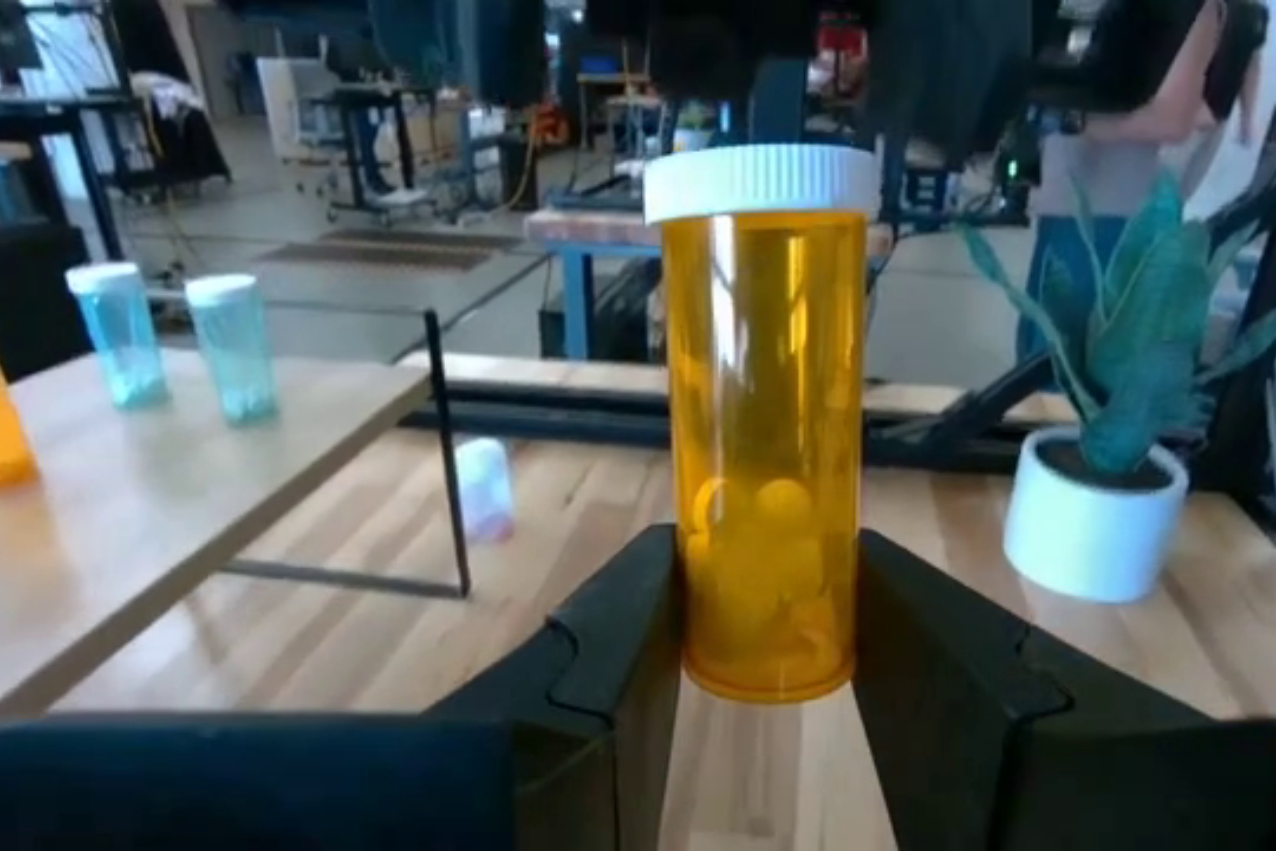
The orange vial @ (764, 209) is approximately 2 centimetres in width.
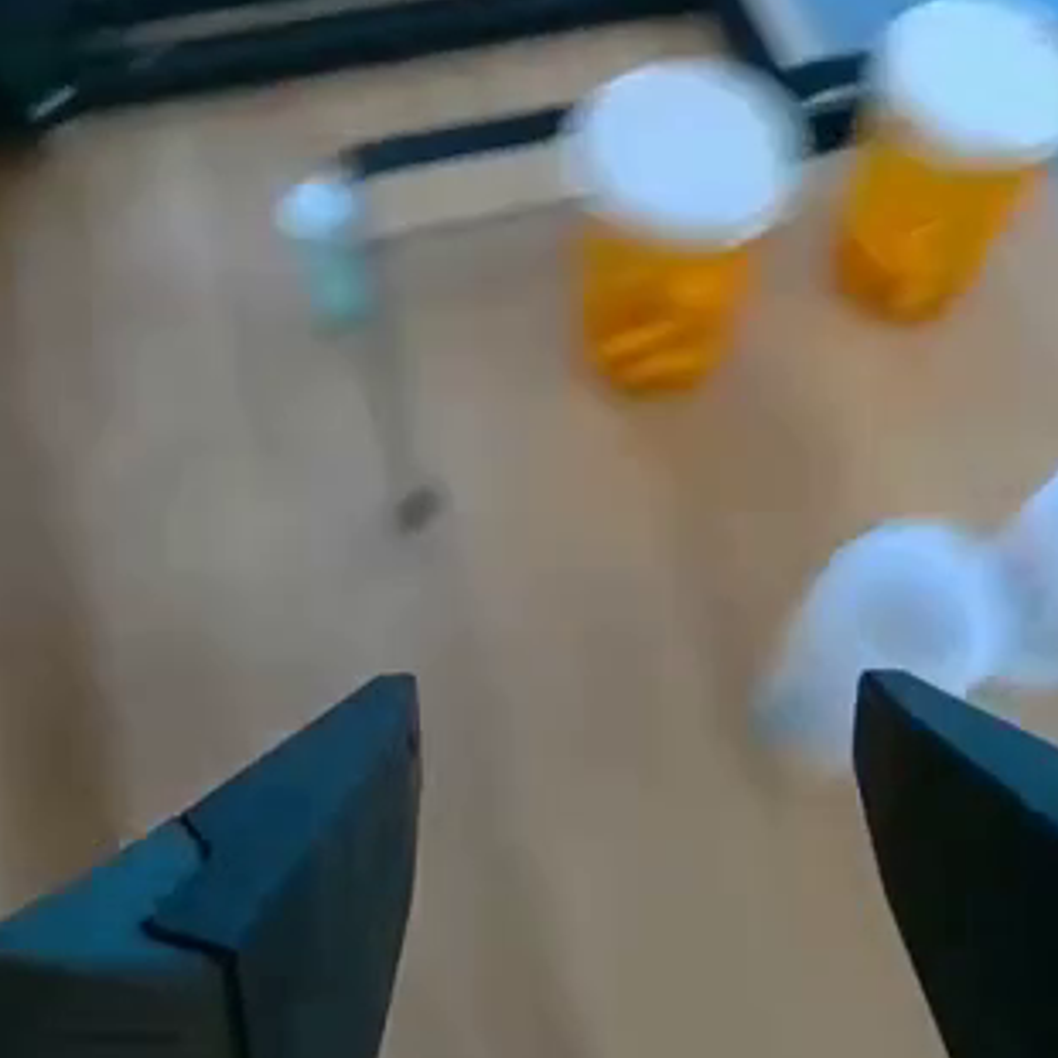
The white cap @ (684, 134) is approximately 5 centimetres in width.
